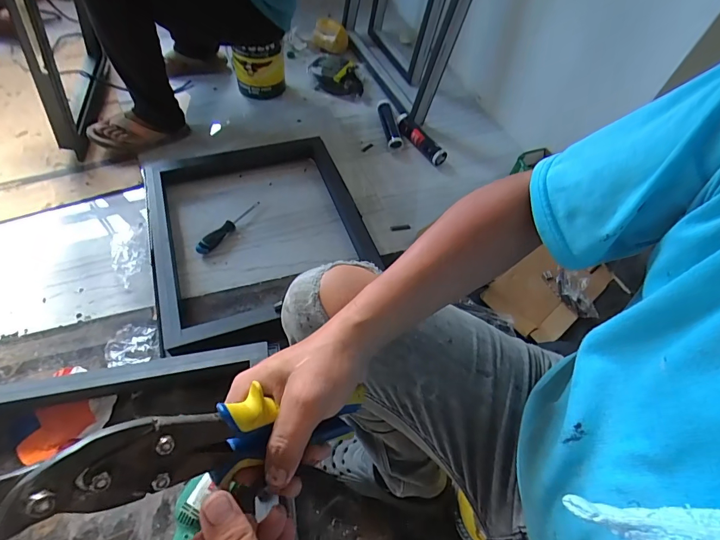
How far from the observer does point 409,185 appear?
115.5 cm

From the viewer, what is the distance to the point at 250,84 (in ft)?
4.313

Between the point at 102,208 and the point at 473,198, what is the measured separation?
0.955 metres

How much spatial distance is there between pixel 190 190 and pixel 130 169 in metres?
0.187

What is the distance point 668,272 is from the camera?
256 mm

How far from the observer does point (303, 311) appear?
1.314 feet

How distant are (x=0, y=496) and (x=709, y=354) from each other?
36.0 centimetres

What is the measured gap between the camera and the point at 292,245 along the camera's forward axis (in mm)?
996

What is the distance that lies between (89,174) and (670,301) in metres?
1.265

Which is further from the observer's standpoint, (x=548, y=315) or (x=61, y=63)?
(x=61, y=63)

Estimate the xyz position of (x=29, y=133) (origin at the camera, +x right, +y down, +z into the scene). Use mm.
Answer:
(-960, -397, 1138)

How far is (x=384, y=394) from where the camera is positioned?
412 millimetres

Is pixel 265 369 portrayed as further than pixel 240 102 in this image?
No

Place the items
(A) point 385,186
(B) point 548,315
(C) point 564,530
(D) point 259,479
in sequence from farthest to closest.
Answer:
1. (A) point 385,186
2. (B) point 548,315
3. (C) point 564,530
4. (D) point 259,479

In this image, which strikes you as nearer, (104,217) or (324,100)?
(104,217)

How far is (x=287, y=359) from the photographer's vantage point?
0.268 metres

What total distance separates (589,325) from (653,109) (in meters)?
0.703

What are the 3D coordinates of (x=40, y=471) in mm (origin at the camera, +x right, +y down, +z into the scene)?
(-148, 94, 182)

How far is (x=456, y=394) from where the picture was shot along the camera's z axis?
40.6cm

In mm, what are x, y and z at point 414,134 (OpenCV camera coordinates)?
(164, -412, 1189)

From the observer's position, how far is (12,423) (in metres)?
0.688

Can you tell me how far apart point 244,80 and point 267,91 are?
8.1 cm

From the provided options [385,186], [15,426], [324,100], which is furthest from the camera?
[324,100]
